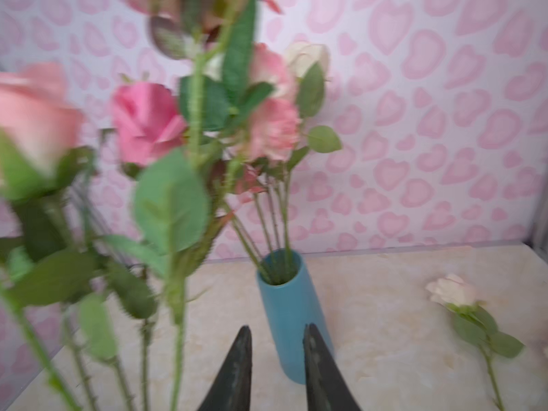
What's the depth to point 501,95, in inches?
approx. 16.4 inches
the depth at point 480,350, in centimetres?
approx. 36.3 centimetres
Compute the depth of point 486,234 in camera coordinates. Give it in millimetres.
approx. 545 millimetres
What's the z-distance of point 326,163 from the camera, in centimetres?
approx. 54.4 centimetres
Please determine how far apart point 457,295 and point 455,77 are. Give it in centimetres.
approx. 37.0 centimetres
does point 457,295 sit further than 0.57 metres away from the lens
no
